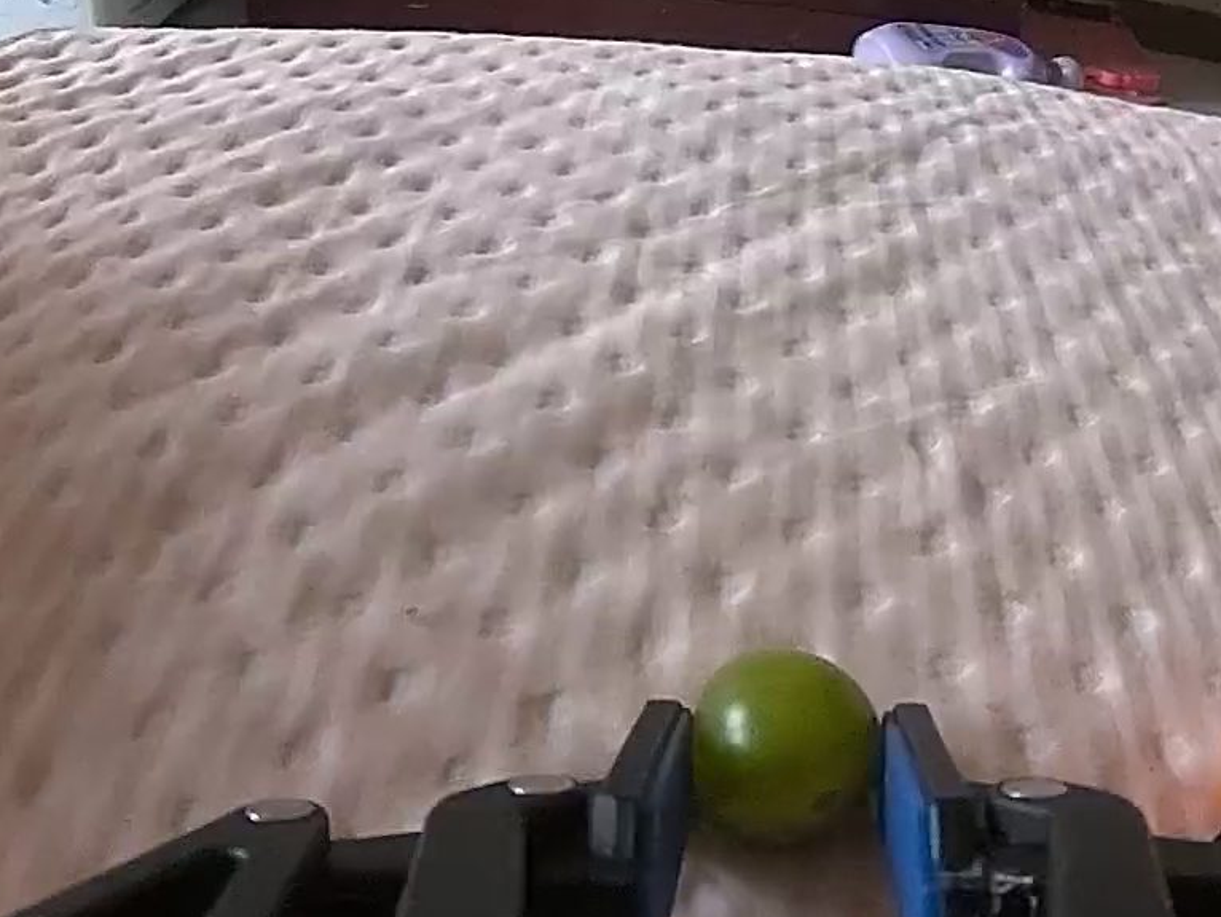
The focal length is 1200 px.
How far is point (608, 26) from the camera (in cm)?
161.9
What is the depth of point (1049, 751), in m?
0.19
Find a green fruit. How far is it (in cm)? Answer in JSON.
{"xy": [781, 769], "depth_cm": 14.7}
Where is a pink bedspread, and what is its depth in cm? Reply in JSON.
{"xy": [630, 346], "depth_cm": 25.8}
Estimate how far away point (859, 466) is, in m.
0.24
